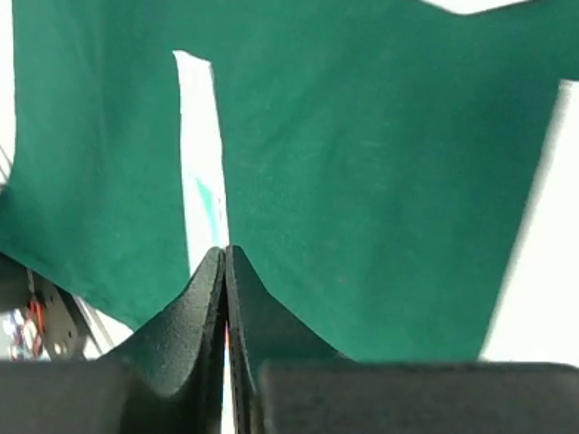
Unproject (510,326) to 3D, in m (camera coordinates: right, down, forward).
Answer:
(0.073, 0.036, 0.201)

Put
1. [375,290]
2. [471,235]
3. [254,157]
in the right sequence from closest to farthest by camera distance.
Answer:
1. [471,235]
2. [375,290]
3. [254,157]

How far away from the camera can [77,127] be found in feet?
1.376

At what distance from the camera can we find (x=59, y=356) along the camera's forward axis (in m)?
0.479

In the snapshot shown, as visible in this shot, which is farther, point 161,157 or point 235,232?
point 161,157

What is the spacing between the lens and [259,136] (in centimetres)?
27.5

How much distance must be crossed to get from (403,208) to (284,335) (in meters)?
0.143

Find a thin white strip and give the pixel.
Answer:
(201, 157)

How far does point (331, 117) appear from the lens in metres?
0.243

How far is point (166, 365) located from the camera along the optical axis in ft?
0.245

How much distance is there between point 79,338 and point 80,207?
10.7 centimetres

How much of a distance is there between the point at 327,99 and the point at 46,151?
1.038 feet

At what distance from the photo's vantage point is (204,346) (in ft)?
0.278

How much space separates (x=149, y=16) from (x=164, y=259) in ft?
0.485

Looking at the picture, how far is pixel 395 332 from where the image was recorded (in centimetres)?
23.5

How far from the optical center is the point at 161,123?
336 millimetres

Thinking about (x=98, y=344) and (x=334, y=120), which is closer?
(x=334, y=120)

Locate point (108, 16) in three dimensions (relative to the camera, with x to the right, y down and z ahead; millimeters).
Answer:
(-120, -133, 364)
